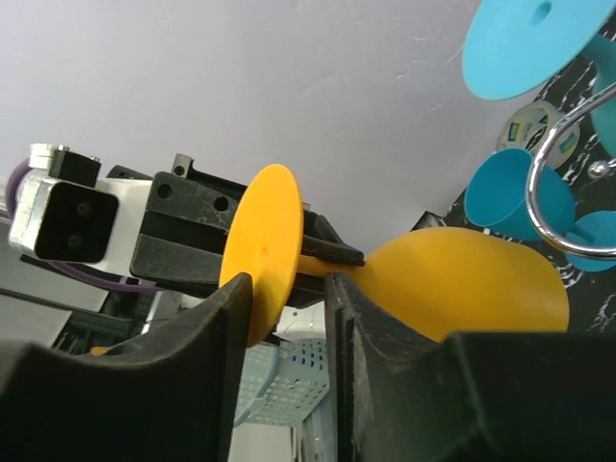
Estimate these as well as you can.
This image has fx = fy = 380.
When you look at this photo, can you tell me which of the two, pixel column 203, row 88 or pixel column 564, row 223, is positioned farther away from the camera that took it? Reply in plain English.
Out of pixel column 203, row 88 and pixel column 564, row 223, the one further from the camera is pixel column 203, row 88.
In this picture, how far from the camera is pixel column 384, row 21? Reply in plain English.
The z-distance from the camera to pixel column 384, row 21 is 0.554 m.
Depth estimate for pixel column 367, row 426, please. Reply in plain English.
The range from the camera to pixel column 367, row 426 is 0.068 m.
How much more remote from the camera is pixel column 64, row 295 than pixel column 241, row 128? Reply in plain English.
Pixel column 64, row 295 is farther from the camera than pixel column 241, row 128 by 2.337 m.
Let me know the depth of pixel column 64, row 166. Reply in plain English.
Pixel column 64, row 166 is at a depth of 0.193 m.
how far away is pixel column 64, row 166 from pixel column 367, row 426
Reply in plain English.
As the crow flies, pixel column 367, row 426 to pixel column 64, row 166 is 0.198 m.
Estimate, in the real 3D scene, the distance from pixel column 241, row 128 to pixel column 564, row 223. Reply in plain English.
The direct distance between pixel column 241, row 128 and pixel column 564, row 223 works out to 0.478 m.
